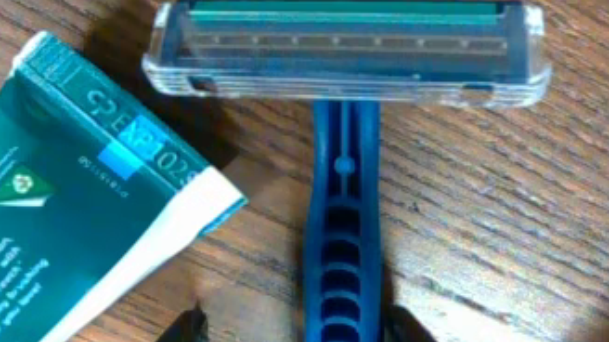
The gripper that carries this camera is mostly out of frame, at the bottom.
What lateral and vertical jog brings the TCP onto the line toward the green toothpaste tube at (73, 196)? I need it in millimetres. Left 29 millimeters, then up 29 millimeters
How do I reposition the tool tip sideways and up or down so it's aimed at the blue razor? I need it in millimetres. Right 6 millimeters, then up 50 millimeters
